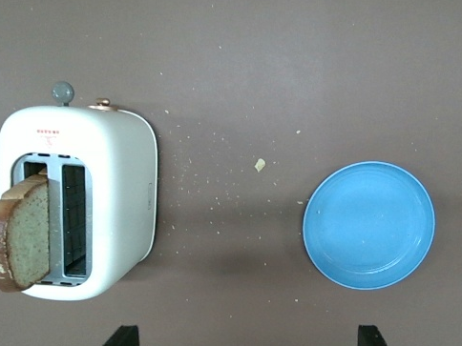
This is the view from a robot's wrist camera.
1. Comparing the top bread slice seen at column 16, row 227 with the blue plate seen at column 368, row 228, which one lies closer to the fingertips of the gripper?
The top bread slice
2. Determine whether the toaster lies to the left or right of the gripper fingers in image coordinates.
Left
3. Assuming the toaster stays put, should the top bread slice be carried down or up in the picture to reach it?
Up
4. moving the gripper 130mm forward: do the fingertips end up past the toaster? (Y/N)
N
